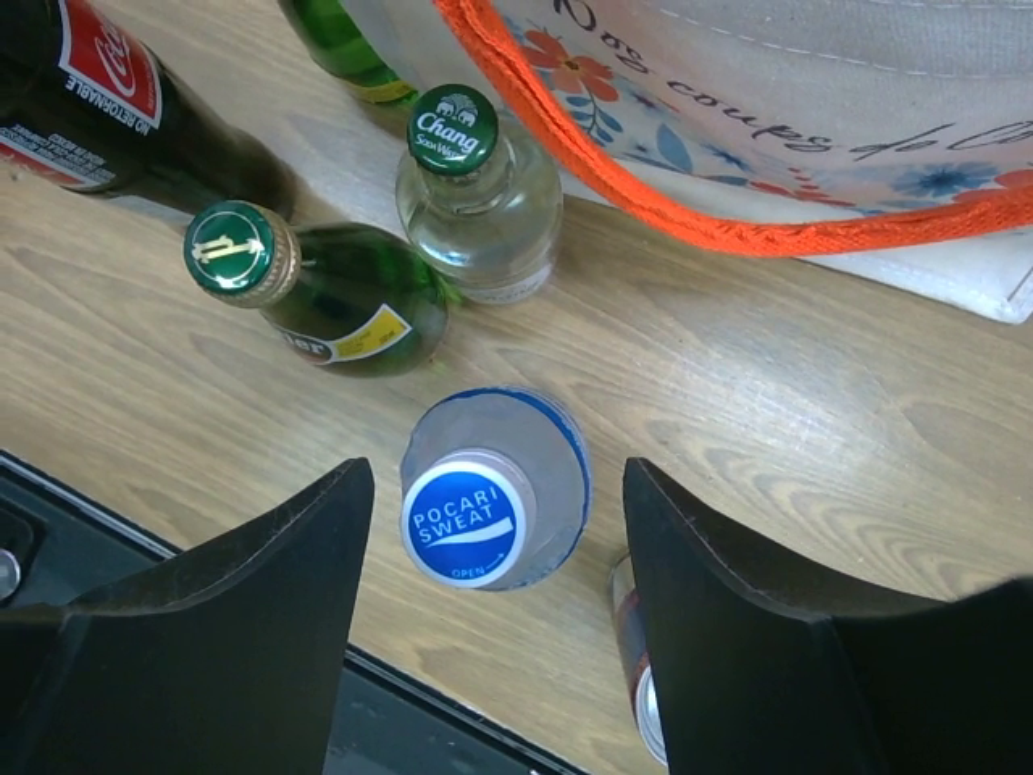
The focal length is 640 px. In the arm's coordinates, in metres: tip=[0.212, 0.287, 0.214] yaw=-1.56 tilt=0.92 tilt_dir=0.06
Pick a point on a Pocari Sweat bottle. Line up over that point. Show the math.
Pocari Sweat bottle: pixel (496, 475)
Spot straight below the gripper: (495, 474)
Offset right in the picture ≈ 0.001 m
Offset up in the picture ≈ 0.000 m
Picture right, in the arm's axes = (cos(yaw), sin(yaw)) = (cos(-1.56), sin(-1.56)) = (0.011, -1.000)
Picture up, in the arm's axes = (-sin(yaw), cos(yaw)) = (1.000, 0.011)
Move = offset right × picture right + offset up × picture up = 0.001 × (0.011, -1.000) + 0.000 × (1.000, 0.011) = (0.000, -0.001) m
Goal = tip + move = (0.212, 0.287) + (0.000, -0.001) = (0.212, 0.286) m
Distance to move = √(0.000² + (-0.001)²) = 0.001 m
Lined up already (within 0.02 m)? 0.001 < 0.02, so yes
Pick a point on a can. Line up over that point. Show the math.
Can: pixel (636, 678)
Spot straight below the gripper: (495, 474)
Offset right in the picture ≈ 0.040 m
Offset up in the picture ≈ -0.079 m
Picture right, in the arm's axes = (cos(yaw), sin(yaw)) = (cos(-1.56), sin(-1.56)) = (0.011, -1.000)
Picture up, in the arm's axes = (-sin(yaw), cos(yaw)) = (1.000, 0.011)
Move = offset right × picture right + offset up × picture up = 0.040 × (0.011, -1.000) + (-0.079) × (1.000, 0.011) = (-0.079, -0.041) m
Goal = tip + move = (0.212, 0.287) + (-0.079, -0.041) = (0.133, 0.246) m
Distance to move = √((-0.079)² + (-0.041)²) = 0.089 m
Lined up already (within 0.02 m)? 0.089 ≥ 0.02, so no
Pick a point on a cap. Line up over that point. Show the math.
Cap: pixel (454, 125)
Spot straight below the gripper: (495, 474)
Offset right in the picture ≈ -0.014 m
Offset up in the picture ≈ 0.097 m
Picture right, in the arm's axes = (cos(yaw), sin(yaw)) = (cos(-1.56), sin(-1.56)) = (0.011, -1.000)
Picture up, in the arm's axes = (-sin(yaw), cos(yaw)) = (1.000, 0.011)
Move = offset right × picture right + offset up × picture up = -0.014 × (0.011, -1.000) + 0.097 × (1.000, 0.011) = (0.097, 0.015) m
Goal = tip + move = (0.212, 0.287) + (0.097, 0.015) = (0.309, 0.302) m
Distance to move = √(0.097² + 0.015²) = 0.098 m
Lined up already (within 0.02 m)? 0.098 ≥ 0.02, so no
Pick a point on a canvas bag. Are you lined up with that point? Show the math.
Canvas bag: pixel (798, 112)
Spot straight below the gripper: (495, 474)
Offset right in the picture ≈ 0.078 m
Offset up in the picture ≈ 0.091 m
Picture right, in the arm's axes = (cos(yaw), sin(yaw)) = (cos(-1.56), sin(-1.56)) = (0.011, -1.000)
Picture up, in the arm's axes = (-sin(yaw), cos(yaw)) = (1.000, 0.011)
Move = offset right × picture right + offset up × picture up = 0.078 × (0.011, -1.000) + 0.091 × (1.000, 0.011) = (0.092, -0.077) m
Goal = tip + move = (0.212, 0.287) + (0.092, -0.077) = (0.304, 0.210) m
Distance to move = √(0.092² + (-0.077)²) = 0.120 m
Lined up (within 0.02 m)? 0.120 ≥ 0.02, so no
